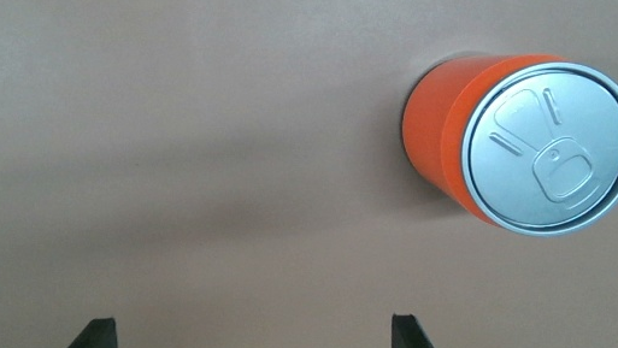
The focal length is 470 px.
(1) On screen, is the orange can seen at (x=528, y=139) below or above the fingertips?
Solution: Above.
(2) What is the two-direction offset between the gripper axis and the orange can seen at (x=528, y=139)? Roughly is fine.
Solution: Right 23 cm; up 4 cm.
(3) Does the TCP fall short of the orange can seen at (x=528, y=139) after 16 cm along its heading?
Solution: Yes.
